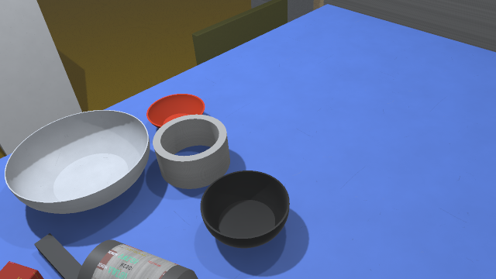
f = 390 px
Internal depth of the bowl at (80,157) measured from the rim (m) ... 0.049 m
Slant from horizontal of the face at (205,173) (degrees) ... 90 degrees
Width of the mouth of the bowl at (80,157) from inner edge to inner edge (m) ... 0.172 m
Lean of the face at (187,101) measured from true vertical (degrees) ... 34 degrees
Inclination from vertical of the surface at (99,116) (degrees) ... 7 degrees
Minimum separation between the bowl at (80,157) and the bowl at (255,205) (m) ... 0.091 m
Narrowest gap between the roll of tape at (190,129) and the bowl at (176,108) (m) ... 0.006 m
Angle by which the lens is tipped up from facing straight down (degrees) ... 51 degrees
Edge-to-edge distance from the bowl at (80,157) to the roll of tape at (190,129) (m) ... 0.005 m
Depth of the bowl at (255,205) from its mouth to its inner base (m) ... 0.034 m
